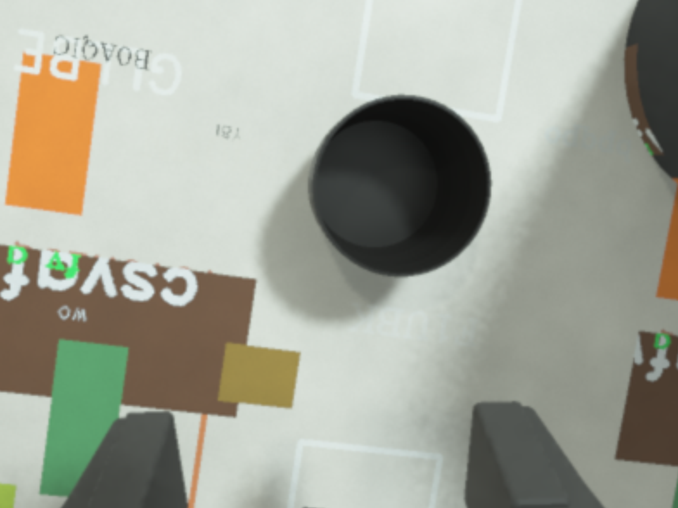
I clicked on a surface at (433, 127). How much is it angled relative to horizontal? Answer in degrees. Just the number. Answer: 86
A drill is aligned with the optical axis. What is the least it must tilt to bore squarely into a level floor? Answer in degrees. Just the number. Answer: 11
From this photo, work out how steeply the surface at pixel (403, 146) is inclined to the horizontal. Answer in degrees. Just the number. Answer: 0
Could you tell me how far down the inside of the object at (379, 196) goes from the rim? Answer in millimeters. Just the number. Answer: 38
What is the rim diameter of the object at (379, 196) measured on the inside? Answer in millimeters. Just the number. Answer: 49
